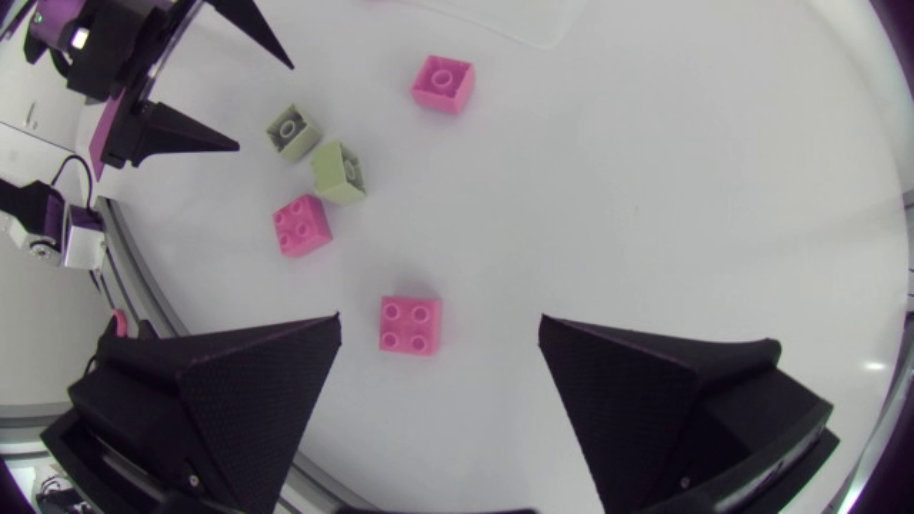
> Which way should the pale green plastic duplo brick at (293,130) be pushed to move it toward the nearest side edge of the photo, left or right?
left
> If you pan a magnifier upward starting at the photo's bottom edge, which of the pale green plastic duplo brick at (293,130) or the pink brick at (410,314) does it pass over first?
the pink brick
